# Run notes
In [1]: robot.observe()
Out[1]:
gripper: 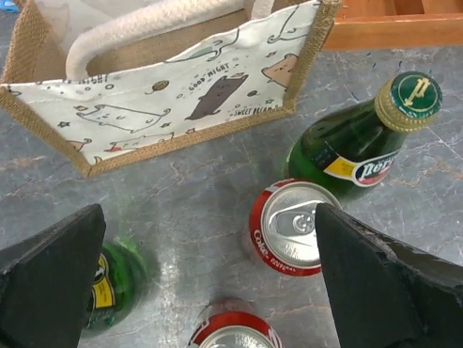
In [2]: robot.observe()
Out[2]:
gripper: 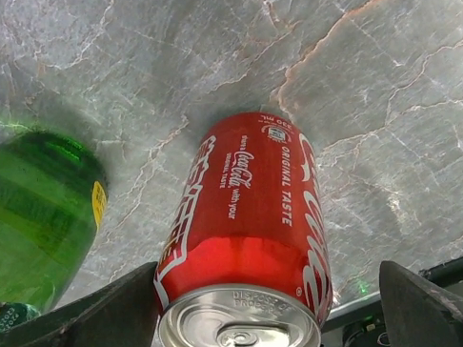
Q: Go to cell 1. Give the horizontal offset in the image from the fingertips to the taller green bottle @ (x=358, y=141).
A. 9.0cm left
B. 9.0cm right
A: B
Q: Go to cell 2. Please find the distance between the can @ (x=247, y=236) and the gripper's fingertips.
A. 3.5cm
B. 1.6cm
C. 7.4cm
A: A
